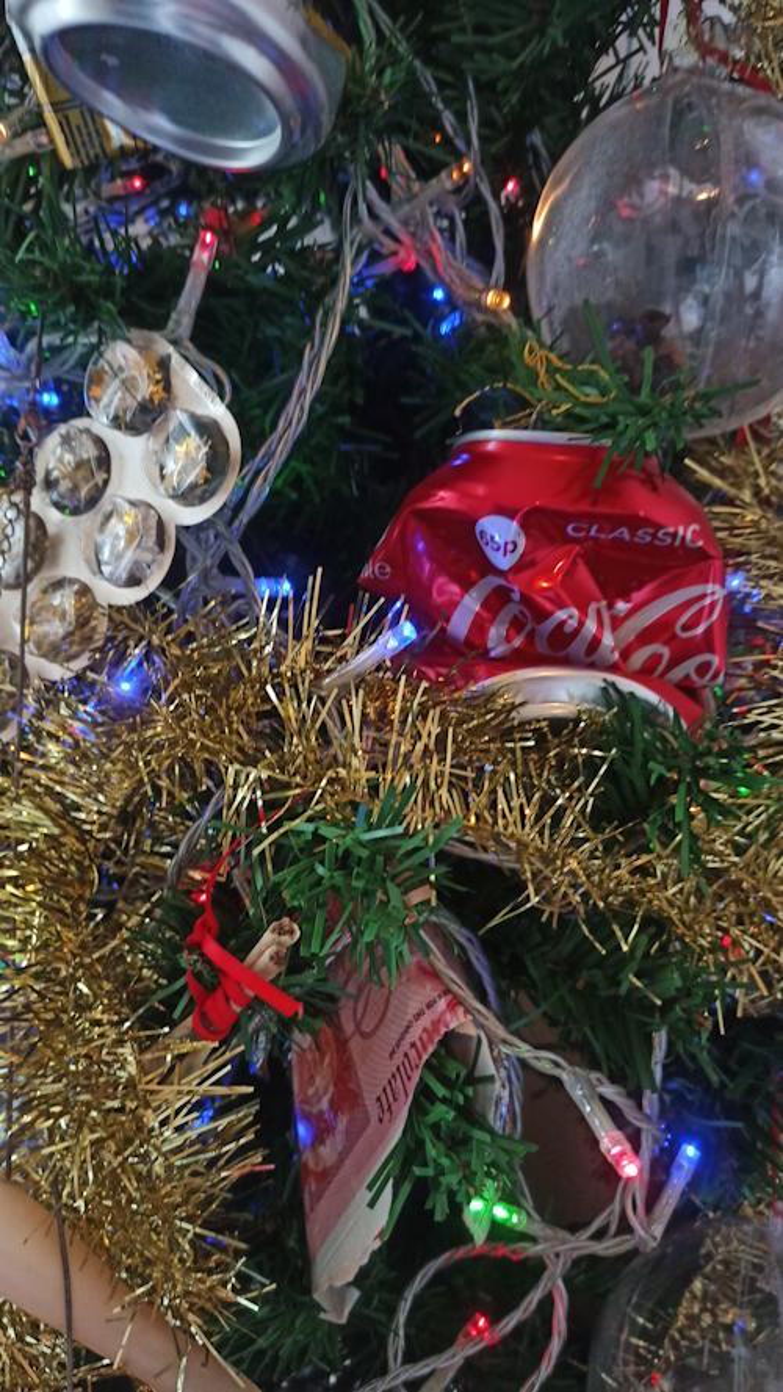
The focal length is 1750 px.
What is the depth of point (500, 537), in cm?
41.5
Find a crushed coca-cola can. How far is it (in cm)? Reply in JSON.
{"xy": [558, 572], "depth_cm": 41.3}
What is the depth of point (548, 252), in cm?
41.8
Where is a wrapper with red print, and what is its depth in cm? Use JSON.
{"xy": [368, 1109], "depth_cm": 41.3}
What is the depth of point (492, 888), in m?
0.457
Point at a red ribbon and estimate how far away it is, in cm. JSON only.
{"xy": [229, 970], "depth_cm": 38.5}
